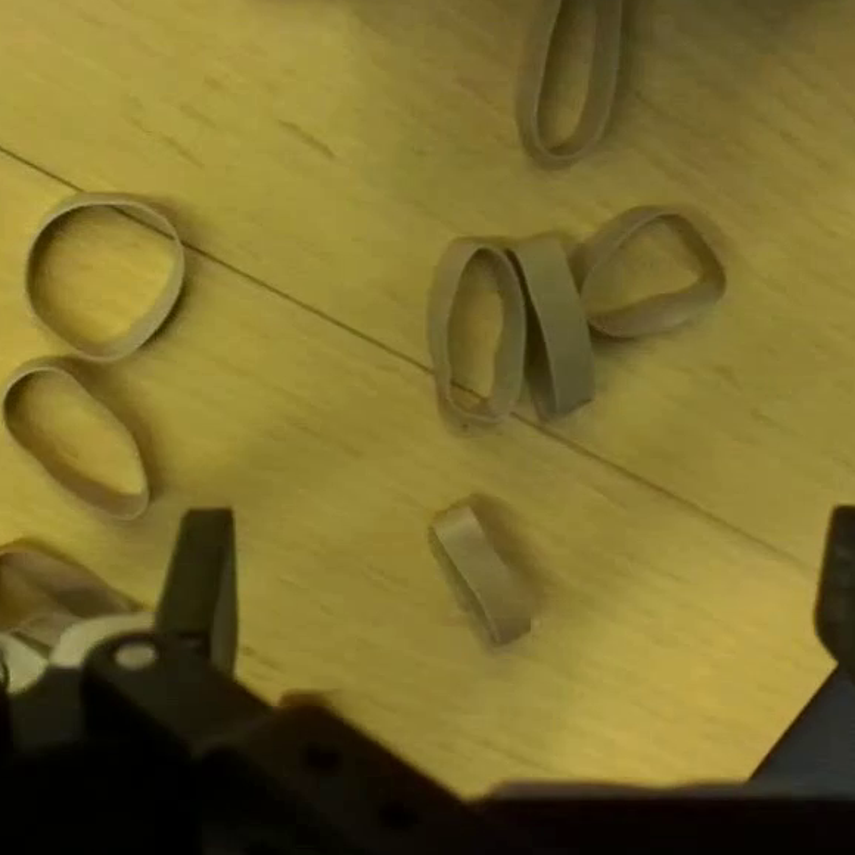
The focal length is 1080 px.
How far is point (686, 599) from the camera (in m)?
0.371
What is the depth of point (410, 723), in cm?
36.5
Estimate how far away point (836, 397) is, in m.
0.352
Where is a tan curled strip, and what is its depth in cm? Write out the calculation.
Location: (111, 348)
Edge pixels: (50, 332), (157, 208)
Apparent span = sqrt((157 - 50)^2 + (332 - 208)^2) = 164 px
True span ≈ 4.3 cm
Depth = focal length * true span / apparent span = 1080 * 4.3 / 164 = 28.3 cm
